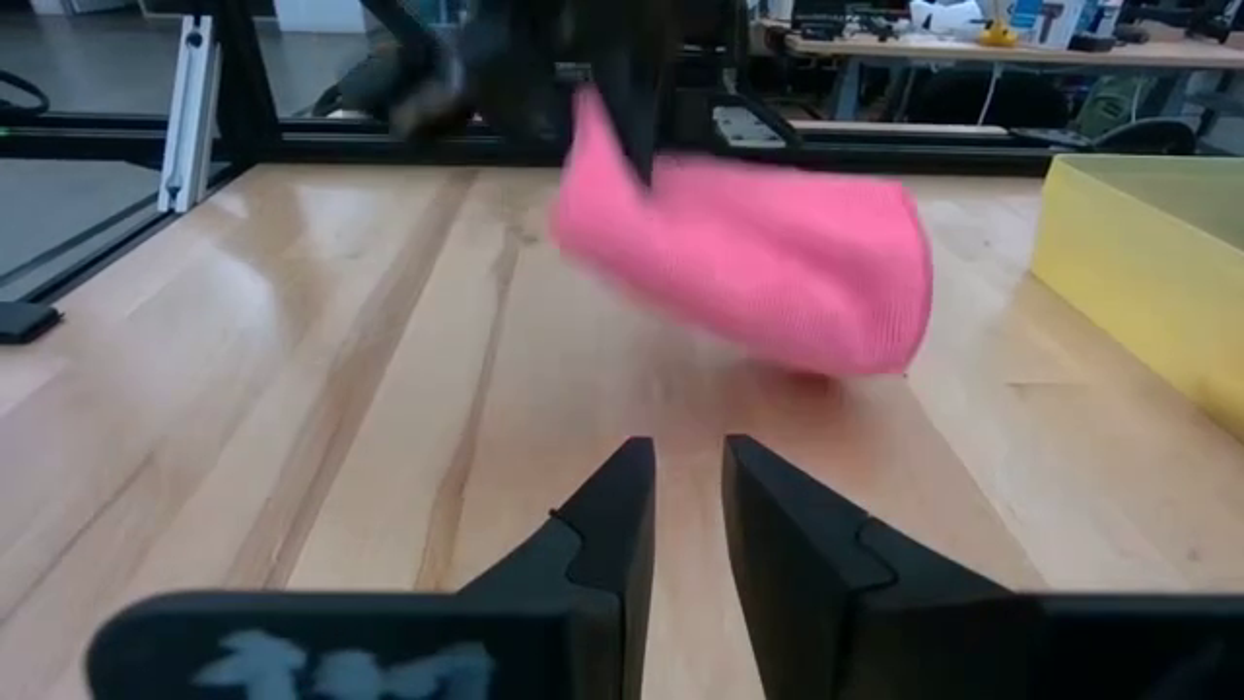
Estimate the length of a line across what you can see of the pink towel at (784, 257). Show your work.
Physical size ≈ 14.3 cm
Edge pixels: (561, 188), (929, 302)
Apparent size = sqrt((929 - 561)^2 + (302 - 188)^2) = 385 px
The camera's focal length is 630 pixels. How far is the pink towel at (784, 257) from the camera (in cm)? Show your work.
Distance from the camera = focal length * physical size / apparent size = 630 * 14.3 / 385 = 23.4 cm
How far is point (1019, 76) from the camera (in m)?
2.00
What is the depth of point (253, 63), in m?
0.48
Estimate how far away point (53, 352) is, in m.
0.28
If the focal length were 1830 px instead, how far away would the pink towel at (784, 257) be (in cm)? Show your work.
Distance from the camera = focal length * physical size / apparent size = 1830 * 14.3 / 385 = 68.0 cm
